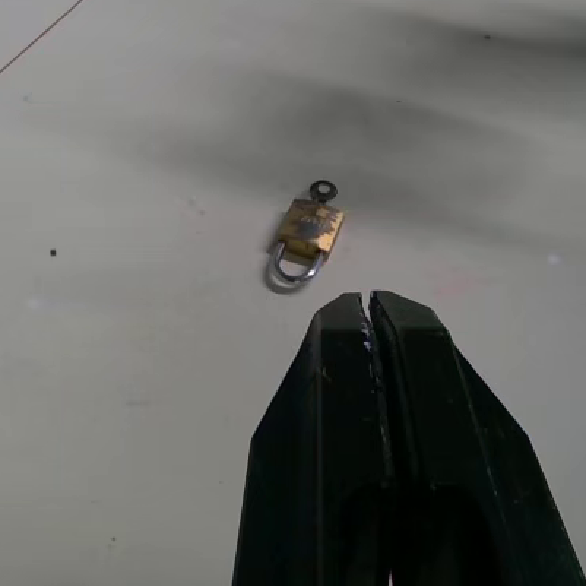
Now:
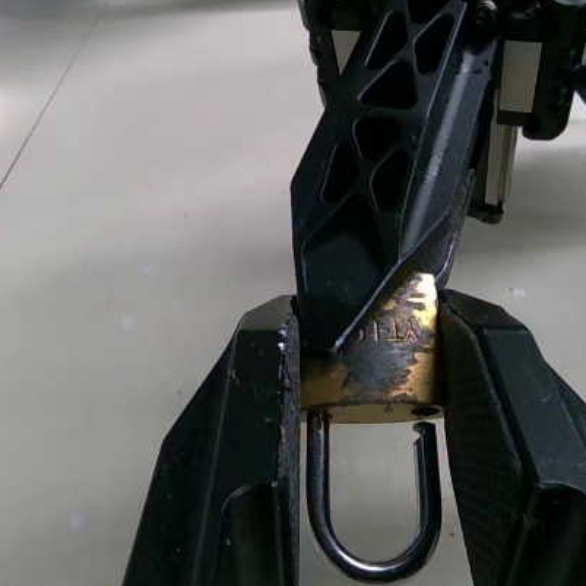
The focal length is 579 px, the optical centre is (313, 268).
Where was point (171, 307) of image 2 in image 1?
[268, 47]
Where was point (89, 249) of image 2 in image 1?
out of view
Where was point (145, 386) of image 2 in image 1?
[228, 89]
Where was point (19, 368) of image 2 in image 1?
[140, 50]
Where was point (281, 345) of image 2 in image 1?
on the gripper
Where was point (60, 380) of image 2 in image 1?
[167, 66]
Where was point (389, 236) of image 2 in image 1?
moved
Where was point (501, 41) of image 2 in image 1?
out of view
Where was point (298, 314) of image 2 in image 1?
on the gripper
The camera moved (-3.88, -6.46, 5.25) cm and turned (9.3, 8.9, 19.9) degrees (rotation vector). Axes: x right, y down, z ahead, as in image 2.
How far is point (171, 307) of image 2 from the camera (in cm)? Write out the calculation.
Same point in image 1: (268, 47)
Lens distortion: small
With the camera's turn undone = (268, 47) rotated by (-9.3, -8.9, -19.9) degrees = (125, 185)
Disparity in y = 185 - 307 = -122 px
Pixels from centre = 185 - 268 = -83 px
Depth = (focal length × move down - pixels from centre × move ahead) / disparity = (579 × (-6.46) - (-83) × 5.25) / (-122) = (-3740.34 - (-435.75)) / (-122) = -3304.59 / (-122) = 27.1 cm
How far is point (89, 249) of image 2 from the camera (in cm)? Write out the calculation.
Same point in image 1: out of view, so can't triangulate
Estimated depth ≈ 29.7 cm
